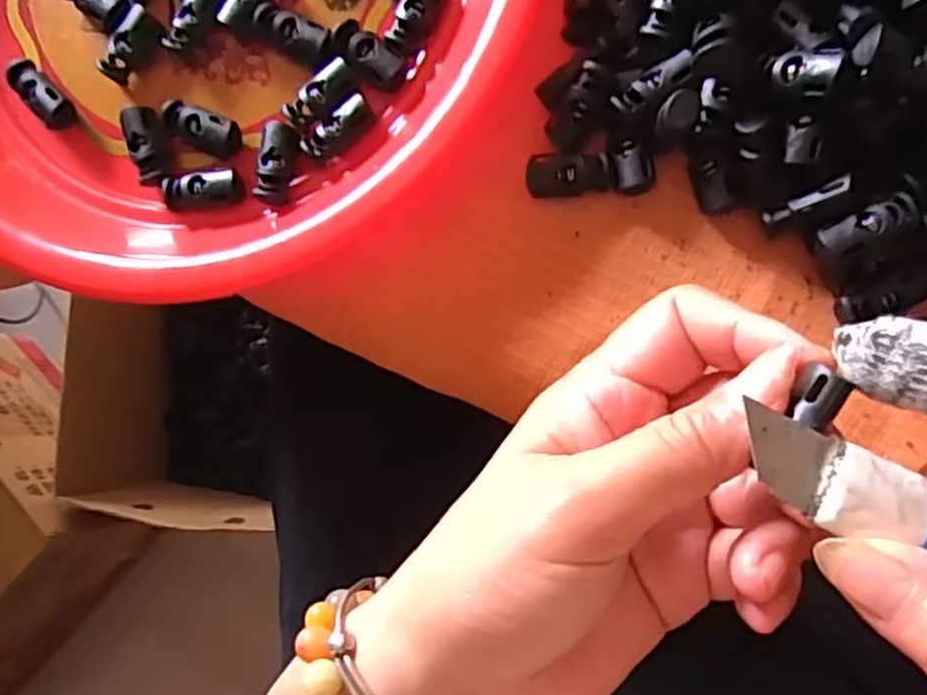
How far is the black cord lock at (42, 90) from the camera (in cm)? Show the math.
Edge pixels: (10, 63), (70, 127)
Actual span ≈ 3.3 cm
Apparent span = sqrt((70 - 10)^2 + (127 - 63)^2) = 88 px
Focal length ≈ 740 px
Depth = focal length * actual span / apparent span = 740 * 3.3 / 88 = 27.8 cm
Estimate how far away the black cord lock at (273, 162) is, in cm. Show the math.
Edge pixels: (285, 122), (268, 204)
Actual span ≈ 3.0 cm
Apparent span = sqrt((285 - 268)^2 + (204 - 122)^2) = 84 px
Depth = focal length * actual span / apparent span = 740 * 3.0 / 84 = 26.4 cm
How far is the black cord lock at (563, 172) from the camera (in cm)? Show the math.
Edge pixels: (525, 177), (610, 173)
Actual span ≈ 2.8 cm
Apparent span = sqrt((610 - 525)^2 + (177 - 173)^2) = 85 px
Depth = focal length * actual span / apparent span = 740 * 2.8 / 85 = 24.4 cm
